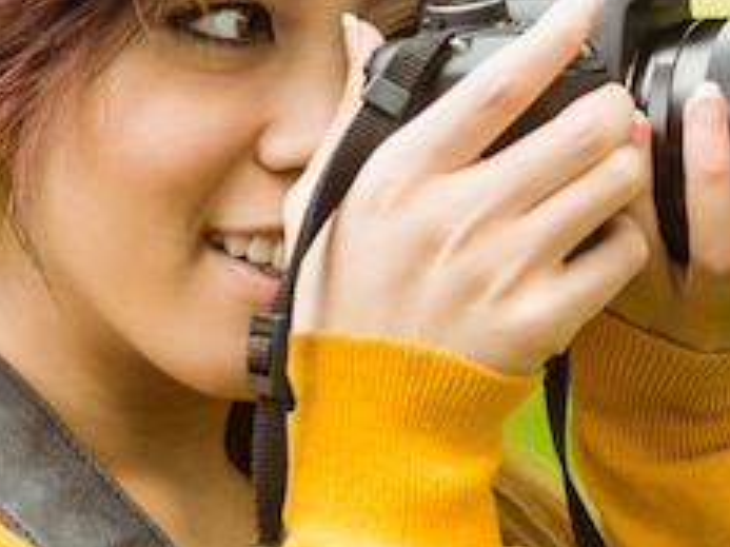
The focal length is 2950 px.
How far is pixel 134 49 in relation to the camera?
1.54 m

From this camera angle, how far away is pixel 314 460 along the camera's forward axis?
1423 millimetres

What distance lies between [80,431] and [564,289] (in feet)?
1.09

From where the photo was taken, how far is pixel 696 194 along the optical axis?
60.5 inches

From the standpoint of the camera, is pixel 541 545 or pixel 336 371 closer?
pixel 336 371

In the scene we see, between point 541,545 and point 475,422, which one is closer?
point 475,422

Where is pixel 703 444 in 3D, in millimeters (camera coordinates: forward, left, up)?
(1659, -189, -95)

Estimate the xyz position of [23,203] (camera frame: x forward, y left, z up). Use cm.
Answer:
(160, 18, 4)

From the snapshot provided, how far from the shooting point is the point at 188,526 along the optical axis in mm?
1654

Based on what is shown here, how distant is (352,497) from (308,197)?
0.15 m

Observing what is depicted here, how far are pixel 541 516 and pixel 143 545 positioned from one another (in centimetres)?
33

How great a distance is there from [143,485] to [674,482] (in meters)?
0.30

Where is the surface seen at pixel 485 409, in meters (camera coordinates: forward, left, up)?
(1.43, -0.06, -0.07)

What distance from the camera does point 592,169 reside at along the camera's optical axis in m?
1.46

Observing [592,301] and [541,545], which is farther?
[541,545]

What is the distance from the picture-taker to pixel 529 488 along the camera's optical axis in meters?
1.82

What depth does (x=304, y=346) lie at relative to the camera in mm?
1427

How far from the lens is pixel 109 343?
5.31 feet

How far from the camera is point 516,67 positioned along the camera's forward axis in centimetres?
144

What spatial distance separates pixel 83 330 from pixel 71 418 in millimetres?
55

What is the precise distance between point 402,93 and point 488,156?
0.17ft
